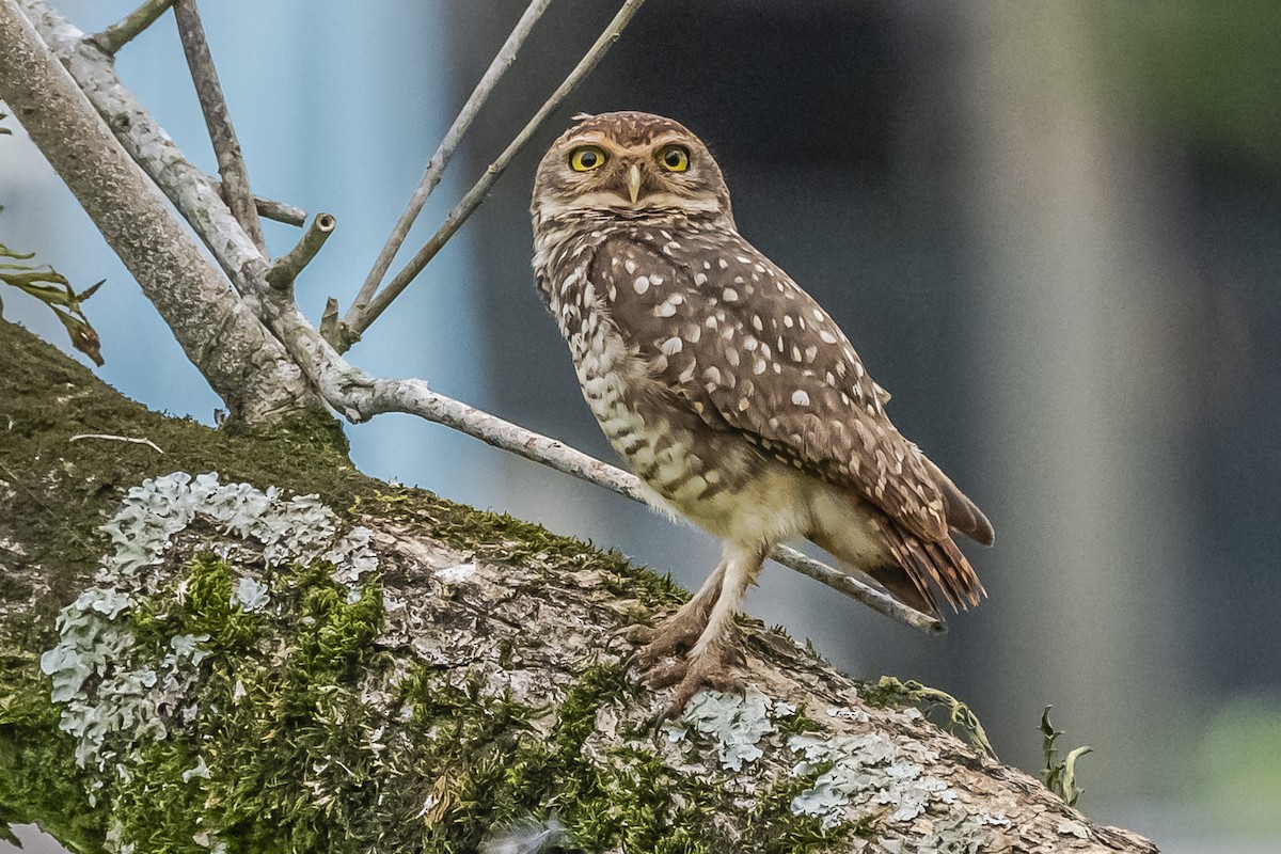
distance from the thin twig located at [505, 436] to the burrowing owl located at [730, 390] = 7.9 centimetres
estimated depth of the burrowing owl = 49.1 centimetres
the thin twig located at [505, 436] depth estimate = 48.4 centimetres
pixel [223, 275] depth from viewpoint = 54.1 centimetres
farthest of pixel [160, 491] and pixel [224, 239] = pixel [224, 239]
